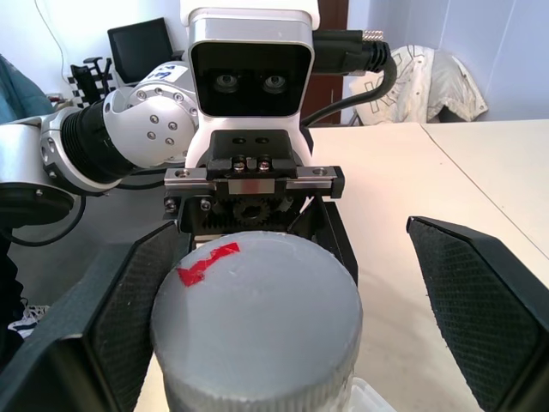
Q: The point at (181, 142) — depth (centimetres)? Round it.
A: Its depth is about 22 cm.
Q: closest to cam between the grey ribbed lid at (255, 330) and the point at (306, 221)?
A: The nearer one is the grey ribbed lid at (255, 330).
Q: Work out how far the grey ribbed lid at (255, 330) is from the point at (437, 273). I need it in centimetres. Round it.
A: My estimate is 5 cm.
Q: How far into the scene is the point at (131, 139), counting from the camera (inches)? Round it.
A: 9 in or so.
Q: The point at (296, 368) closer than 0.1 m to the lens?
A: Yes.
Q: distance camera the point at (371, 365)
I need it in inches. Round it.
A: 10 in or so.
